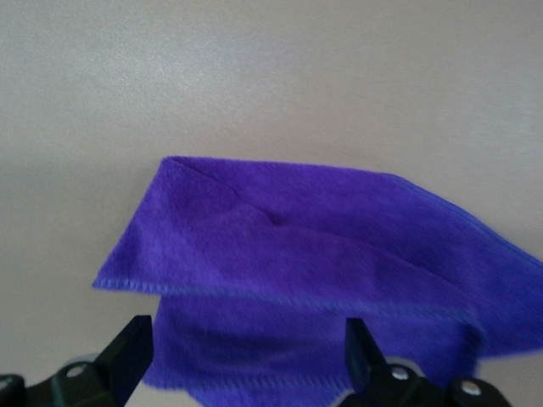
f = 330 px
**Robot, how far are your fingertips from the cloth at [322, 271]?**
About 2 inches from the cloth at [322, 271].

